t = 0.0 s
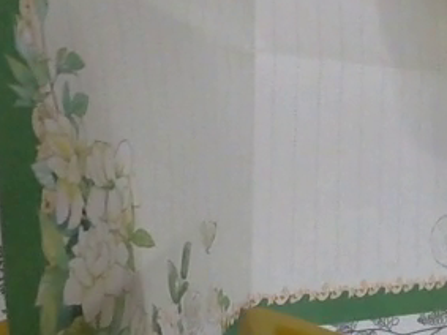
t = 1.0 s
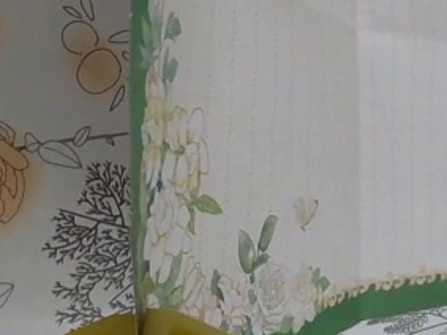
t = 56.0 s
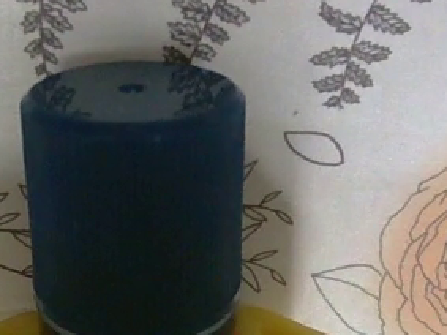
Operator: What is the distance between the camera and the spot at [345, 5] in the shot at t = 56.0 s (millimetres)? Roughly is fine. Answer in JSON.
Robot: {"result_mm": 80}
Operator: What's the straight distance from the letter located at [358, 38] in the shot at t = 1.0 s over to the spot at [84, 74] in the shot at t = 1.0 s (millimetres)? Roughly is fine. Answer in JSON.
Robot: {"result_mm": 89}
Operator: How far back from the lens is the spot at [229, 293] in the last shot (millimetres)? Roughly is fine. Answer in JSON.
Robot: {"result_mm": 73}
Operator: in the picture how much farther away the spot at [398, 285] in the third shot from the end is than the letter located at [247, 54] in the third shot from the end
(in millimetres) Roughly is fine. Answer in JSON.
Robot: {"result_mm": 39}
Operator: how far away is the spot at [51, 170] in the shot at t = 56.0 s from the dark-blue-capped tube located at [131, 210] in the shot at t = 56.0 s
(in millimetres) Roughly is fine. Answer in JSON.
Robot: {"result_mm": 9}
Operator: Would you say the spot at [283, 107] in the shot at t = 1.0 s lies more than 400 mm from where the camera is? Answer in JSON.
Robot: {"result": false}
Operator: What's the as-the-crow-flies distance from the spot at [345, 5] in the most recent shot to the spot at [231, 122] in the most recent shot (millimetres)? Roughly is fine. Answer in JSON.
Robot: {"result_mm": 27}
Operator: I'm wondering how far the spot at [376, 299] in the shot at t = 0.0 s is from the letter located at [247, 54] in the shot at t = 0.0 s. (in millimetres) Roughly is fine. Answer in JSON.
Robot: {"result_mm": 95}
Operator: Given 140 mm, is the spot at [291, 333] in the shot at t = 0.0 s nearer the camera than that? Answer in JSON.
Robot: {"result": true}
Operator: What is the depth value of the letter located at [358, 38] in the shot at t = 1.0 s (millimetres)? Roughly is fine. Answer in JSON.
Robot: {"result_mm": 197}
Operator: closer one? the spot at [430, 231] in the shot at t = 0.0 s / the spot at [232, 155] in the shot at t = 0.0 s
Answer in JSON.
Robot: {"result": "spot at [232, 155] in the shot at t = 0.0 s"}
